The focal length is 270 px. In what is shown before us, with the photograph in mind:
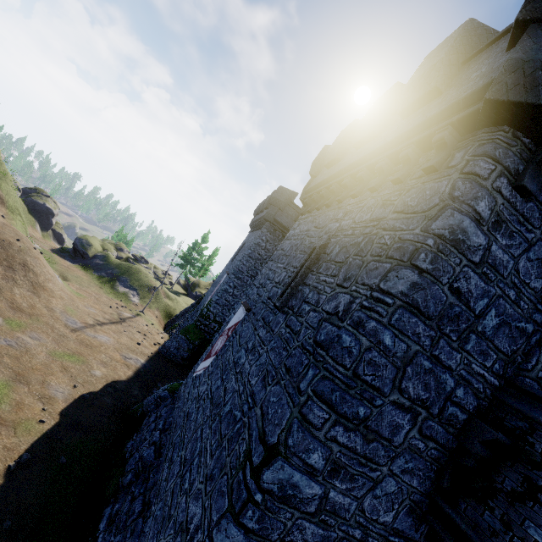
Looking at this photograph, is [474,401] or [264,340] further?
[264,340]

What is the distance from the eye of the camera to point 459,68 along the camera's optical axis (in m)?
6.23

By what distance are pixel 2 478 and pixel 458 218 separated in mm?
13833

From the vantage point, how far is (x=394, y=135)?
24.1ft

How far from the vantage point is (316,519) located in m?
4.42

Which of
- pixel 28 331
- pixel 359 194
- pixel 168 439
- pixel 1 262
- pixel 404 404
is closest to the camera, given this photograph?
pixel 404 404

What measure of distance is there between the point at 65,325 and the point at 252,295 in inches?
531

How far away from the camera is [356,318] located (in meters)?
4.68

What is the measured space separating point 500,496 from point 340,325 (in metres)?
3.53

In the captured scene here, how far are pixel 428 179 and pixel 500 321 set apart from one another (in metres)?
2.98

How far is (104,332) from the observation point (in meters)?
19.6

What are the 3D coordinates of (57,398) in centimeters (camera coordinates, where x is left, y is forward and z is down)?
(939, 1190, 560)

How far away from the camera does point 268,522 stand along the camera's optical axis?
13.9 ft

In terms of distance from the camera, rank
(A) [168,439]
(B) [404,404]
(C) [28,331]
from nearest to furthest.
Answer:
1. (B) [404,404]
2. (A) [168,439]
3. (C) [28,331]

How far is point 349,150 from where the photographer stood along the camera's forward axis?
36.2ft

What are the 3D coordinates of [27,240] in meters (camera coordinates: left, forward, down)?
(18.10, 20.14, -2.23)

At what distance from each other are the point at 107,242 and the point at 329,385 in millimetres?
49853

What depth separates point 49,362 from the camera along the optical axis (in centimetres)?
1361

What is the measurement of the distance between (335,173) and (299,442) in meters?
9.14

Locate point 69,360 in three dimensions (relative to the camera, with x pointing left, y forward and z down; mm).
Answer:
(10849, 14617, 4819)

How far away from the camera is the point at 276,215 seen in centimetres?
2347

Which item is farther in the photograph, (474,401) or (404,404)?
(474,401)
